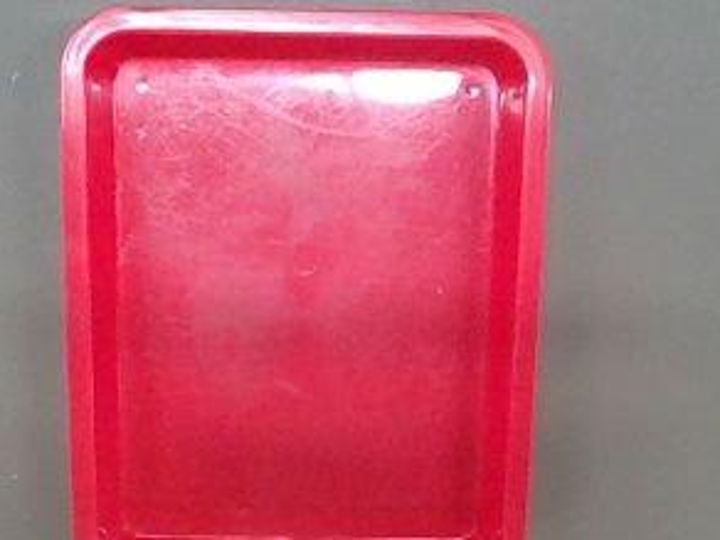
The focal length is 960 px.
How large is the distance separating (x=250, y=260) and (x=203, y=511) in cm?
15.7

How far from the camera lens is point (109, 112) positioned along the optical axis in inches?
21.08

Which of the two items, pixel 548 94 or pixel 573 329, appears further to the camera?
pixel 573 329

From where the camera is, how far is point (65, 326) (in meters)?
0.554

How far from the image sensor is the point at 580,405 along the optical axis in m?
0.576

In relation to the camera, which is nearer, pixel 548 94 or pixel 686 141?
pixel 548 94

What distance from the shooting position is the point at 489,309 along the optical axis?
0.563 metres

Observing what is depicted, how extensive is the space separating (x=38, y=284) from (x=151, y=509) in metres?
0.151

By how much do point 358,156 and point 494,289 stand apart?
110mm

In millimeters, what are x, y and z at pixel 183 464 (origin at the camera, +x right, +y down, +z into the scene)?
(-107, 118, 567)

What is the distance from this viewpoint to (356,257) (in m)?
0.557

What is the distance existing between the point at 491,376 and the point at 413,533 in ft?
0.359

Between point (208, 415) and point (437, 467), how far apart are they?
14.1 centimetres

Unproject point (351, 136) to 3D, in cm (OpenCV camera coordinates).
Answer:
(-0.5, -7.5, 54.8)

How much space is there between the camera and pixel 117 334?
21.82 inches

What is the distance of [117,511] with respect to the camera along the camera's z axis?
1.845 ft

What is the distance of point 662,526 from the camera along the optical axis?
0.589m

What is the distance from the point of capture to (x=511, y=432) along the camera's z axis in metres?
0.551

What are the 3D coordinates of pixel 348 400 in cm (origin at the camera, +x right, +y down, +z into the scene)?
(-0.7, 7.8, 56.7)

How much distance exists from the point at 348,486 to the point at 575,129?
0.249 metres
